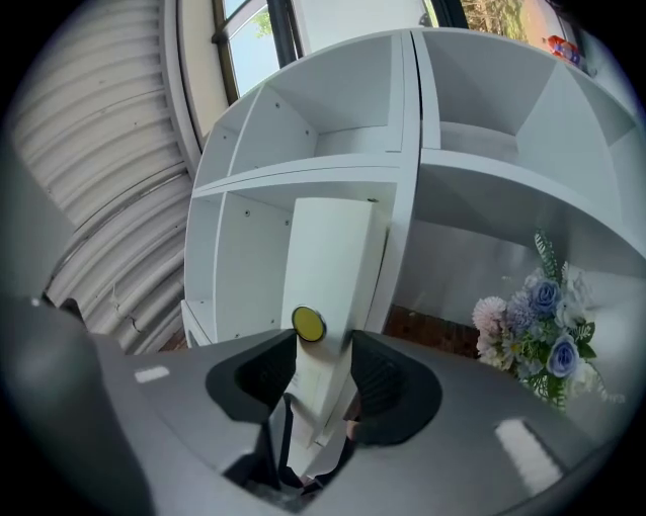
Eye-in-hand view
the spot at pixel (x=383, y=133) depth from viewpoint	0.324 meters
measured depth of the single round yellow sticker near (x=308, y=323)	0.099 meters
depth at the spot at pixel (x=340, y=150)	0.387 meters
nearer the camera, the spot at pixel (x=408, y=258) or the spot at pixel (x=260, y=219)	the spot at pixel (x=260, y=219)
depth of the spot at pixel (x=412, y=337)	0.635 meters
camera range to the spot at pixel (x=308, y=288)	0.100 meters
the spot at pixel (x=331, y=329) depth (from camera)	0.093 meters
